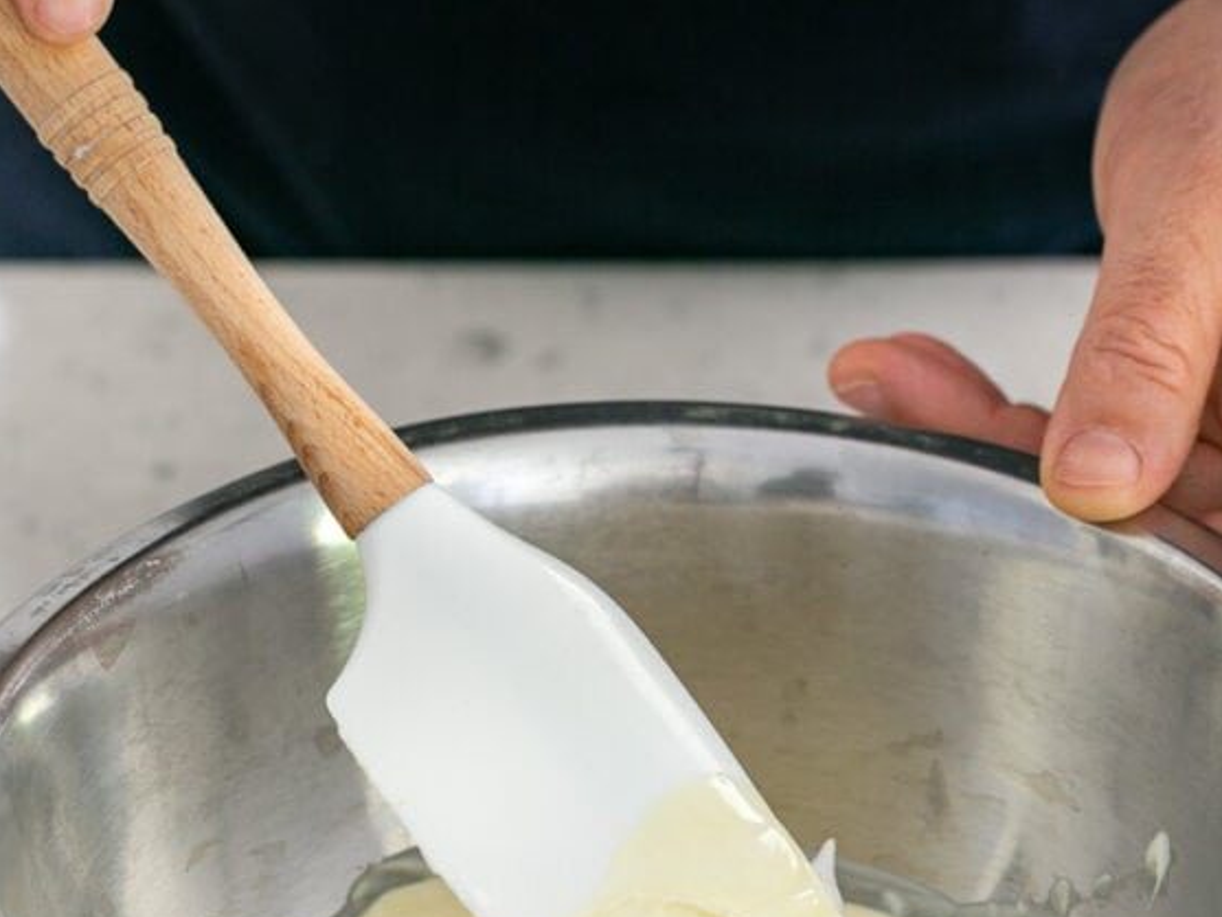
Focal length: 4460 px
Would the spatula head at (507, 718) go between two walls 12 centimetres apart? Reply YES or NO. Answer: YES.
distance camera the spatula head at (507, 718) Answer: 74.3 centimetres.
